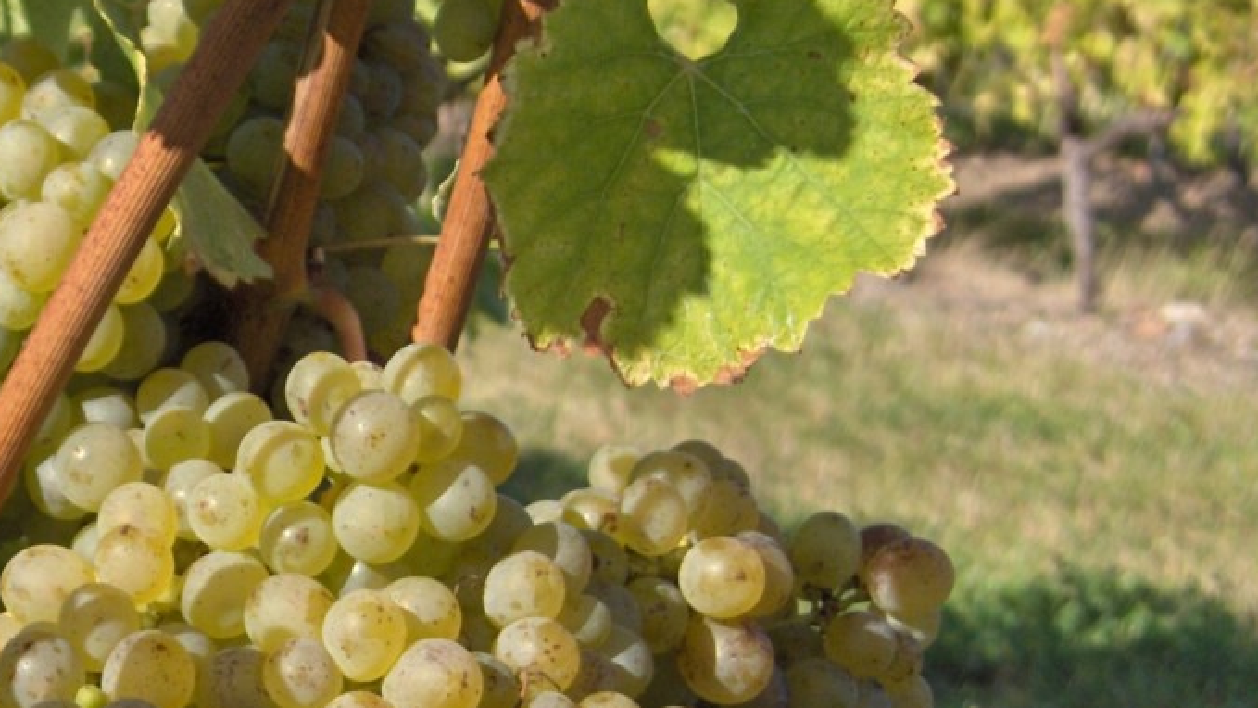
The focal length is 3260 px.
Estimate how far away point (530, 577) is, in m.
0.490
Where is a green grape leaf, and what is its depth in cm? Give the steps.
Position in the image: (710, 169)
Edge pixels: (510, 260), (910, 82)
Apparent size = sqrt((910 - 510)^2 + (260 - 82)^2) = 438 px
Actual size ≈ 6.7 cm
Depth = focal length * actual size / apparent size = 3260 * 6.7 / 438 = 49.9 cm
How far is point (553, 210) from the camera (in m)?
0.499
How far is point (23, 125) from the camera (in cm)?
53.3
